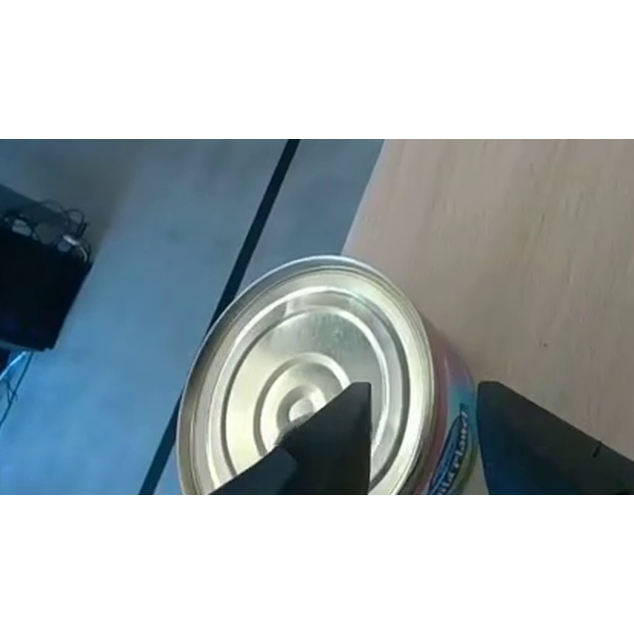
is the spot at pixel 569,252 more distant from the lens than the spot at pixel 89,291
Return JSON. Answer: {"estimate": false}
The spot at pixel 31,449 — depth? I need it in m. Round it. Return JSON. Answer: {"estimate_m": 2.3}
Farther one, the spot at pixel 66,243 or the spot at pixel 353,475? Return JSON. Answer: {"estimate": "spot at pixel 66,243"}
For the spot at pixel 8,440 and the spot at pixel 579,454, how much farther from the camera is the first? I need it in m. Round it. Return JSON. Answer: {"estimate_m": 2.4}
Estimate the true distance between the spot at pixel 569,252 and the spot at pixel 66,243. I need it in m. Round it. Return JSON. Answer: {"estimate_m": 2.8}
